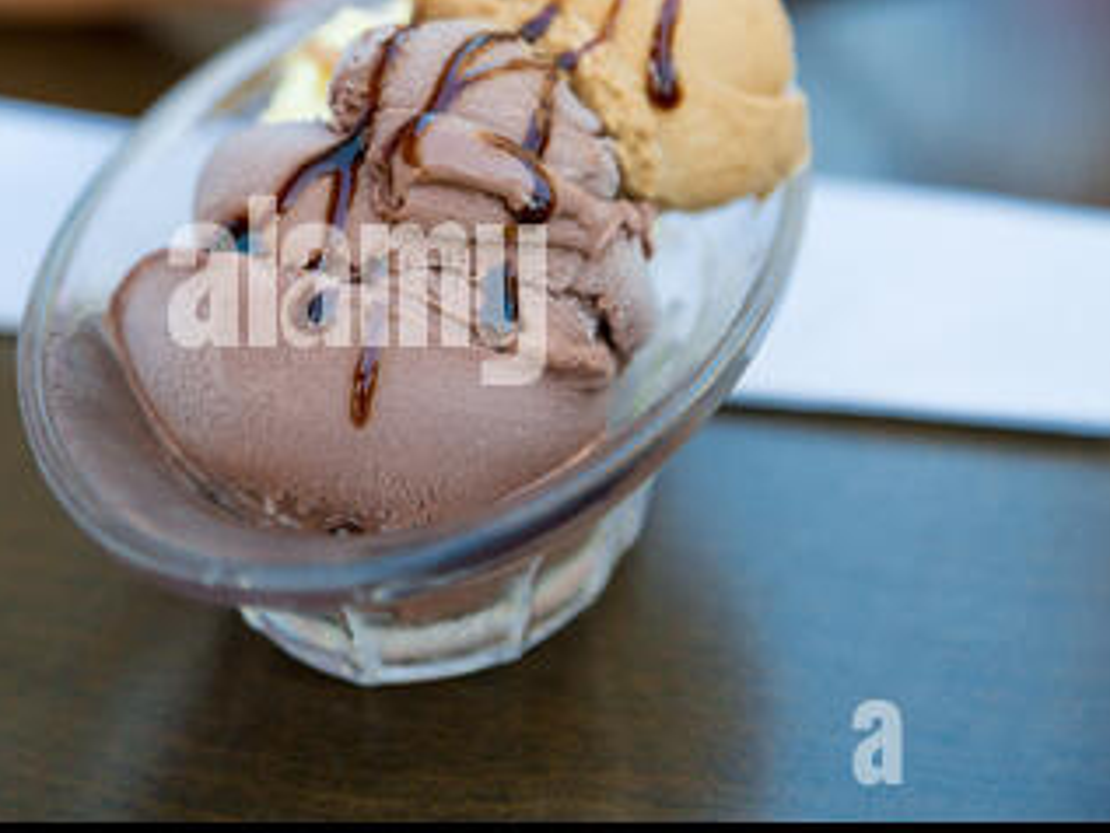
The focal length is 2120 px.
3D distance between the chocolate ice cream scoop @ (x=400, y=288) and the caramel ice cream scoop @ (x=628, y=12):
6.4 centimetres.
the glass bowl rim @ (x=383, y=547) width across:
9.7 centimetres.
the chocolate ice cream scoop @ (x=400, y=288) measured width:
7.0 centimetres.
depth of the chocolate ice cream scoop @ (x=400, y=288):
32.9 centimetres.
